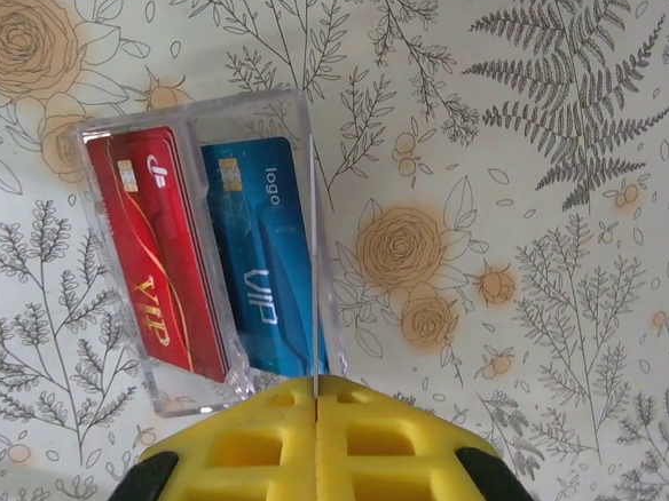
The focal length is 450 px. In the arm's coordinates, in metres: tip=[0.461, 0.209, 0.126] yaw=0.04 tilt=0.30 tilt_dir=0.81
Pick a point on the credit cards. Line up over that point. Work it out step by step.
Credit cards: pixel (257, 253)
Going straight down, the gripper lands at: (274, 296)
Error right in the picture ~ -0.004 m
Error up in the picture ~ 0.014 m
Picture right, in the arm's axes = (cos(yaw), sin(yaw)) = (cos(0.04), sin(0.04)) = (0.999, 0.040)
Picture up, in the arm's axes = (-sin(yaw), cos(yaw)) = (-0.040, 0.999)
Move = error right * picture right + error up * picture up = -0.004 * (0.999, 0.040) + 0.014 * (-0.040, 0.999) = (-0.005, 0.014) m
New position = tip + move = (0.461, 0.209) + (-0.005, 0.014) = (0.456, 0.223) m
Length of the move = sqrt((-0.005)**2 + 0.014**2) = 0.015 m
Lined up already (within 0.02 m)? 0.015 < 0.02, so yes
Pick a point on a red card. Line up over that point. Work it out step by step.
Red card: pixel (163, 251)
Going straight down, the gripper lands at: (274, 296)
Error right in the picture ~ -0.035 m
Error up in the picture ~ 0.014 m
Picture right, in the arm's axes = (cos(yaw), sin(yaw)) = (cos(0.04), sin(0.04)) = (0.999, 0.040)
Picture up, in the arm's axes = (-sin(yaw), cos(yaw)) = (-0.040, 0.999)
Move = error right * picture right + error up * picture up = -0.035 * (0.999, 0.040) + 0.014 * (-0.040, 0.999) = (-0.036, 0.013) m
New position = tip + move = (0.461, 0.209) + (-0.036, 0.013) = (0.425, 0.222) m
Length of the move = sqrt((-0.036)**2 + 0.013**2) = 0.038 m
Lined up already (within 0.02 m)? 0.038 >= 0.02, so no
